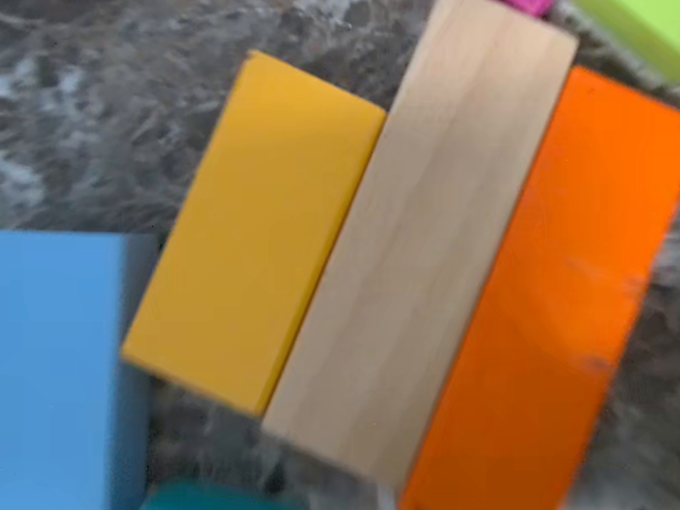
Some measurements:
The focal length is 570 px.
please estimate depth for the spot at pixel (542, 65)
~4.2 in

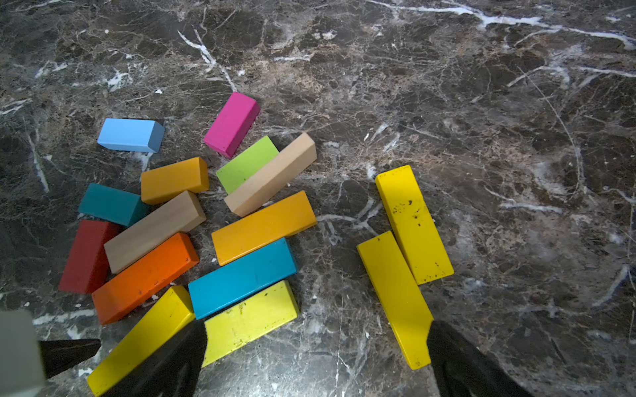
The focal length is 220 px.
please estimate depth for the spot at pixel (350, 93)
~9.3 in

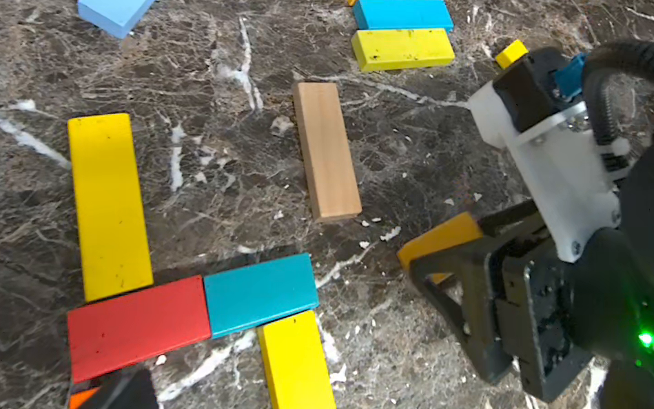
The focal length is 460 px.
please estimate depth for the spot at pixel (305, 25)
~13.7 in

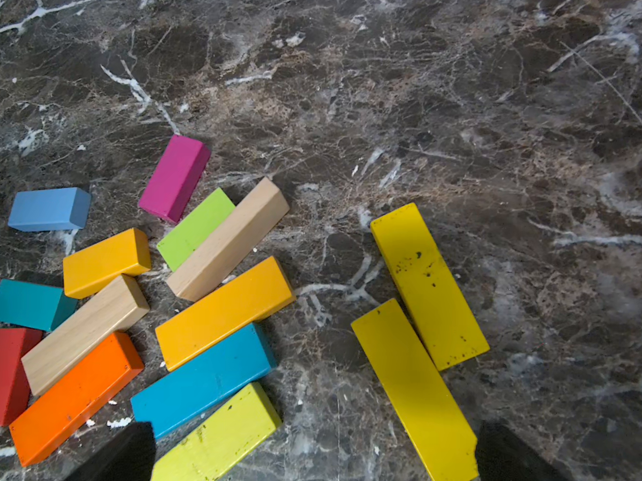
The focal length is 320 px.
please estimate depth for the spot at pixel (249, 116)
~10.4 in

